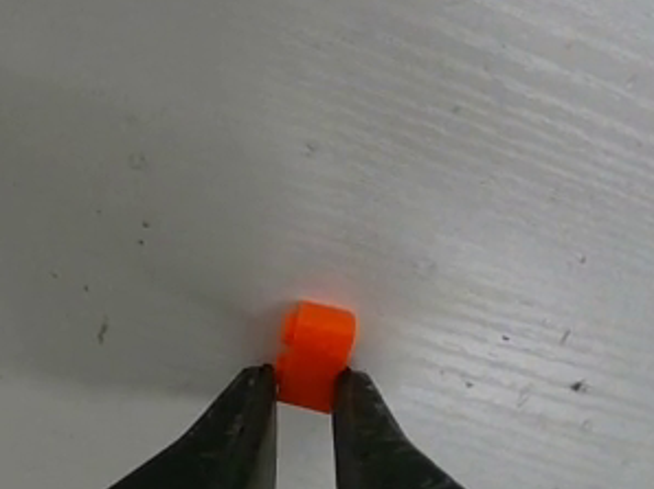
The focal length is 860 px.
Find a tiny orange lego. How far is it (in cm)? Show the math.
Pixel: (321, 336)
Endpoints: (277, 348), (347, 363)
Size in pixels = √((347 - 277)² + (363 - 348)²) = 72 px
True size ≈ 1.2 cm
Distance = focal length · true size / size in pixels = 860 · 1.2 / 72 = 14.3 cm
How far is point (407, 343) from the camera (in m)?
0.150
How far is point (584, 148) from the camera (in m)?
0.136
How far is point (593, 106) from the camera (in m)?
0.134
